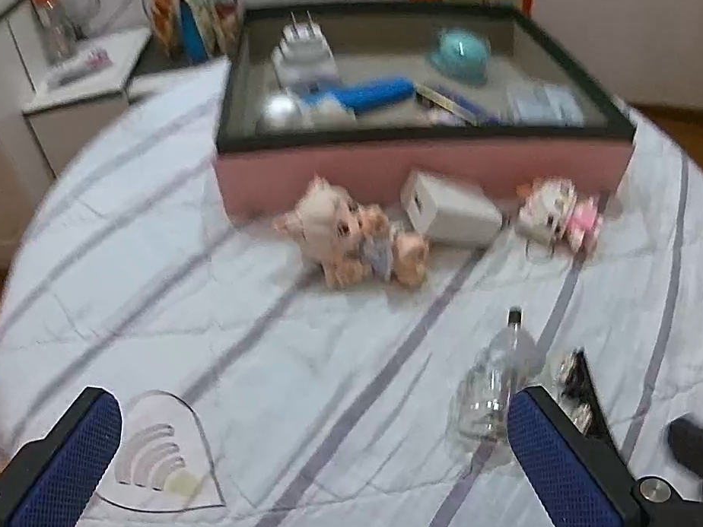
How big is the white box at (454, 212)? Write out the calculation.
Actual span ≈ 6.1 cm
Edge pixels: (401, 200), (502, 223)
Span in the image = √((502 - 401)² + (223 - 200)²) = 104 px
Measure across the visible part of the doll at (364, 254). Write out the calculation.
Actual span ≈ 7.6 cm
Edge pixels: (296, 208), (413, 287)
Span in the image = √((413 - 296)² + (287 - 208)²) = 141 px
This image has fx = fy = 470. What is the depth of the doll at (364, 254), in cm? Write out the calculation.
Distance from the camera = focal length · actual span / span in the image = 470 · 7.6 / 141 = 25.3 cm
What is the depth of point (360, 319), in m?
0.237
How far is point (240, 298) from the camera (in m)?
0.250
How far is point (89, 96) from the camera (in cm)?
102.5
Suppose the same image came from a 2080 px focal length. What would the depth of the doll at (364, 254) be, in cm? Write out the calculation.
Distance from the camera = focal length · actual span / span in the image = 2080 · 7.6 / 141 = 112.1 cm
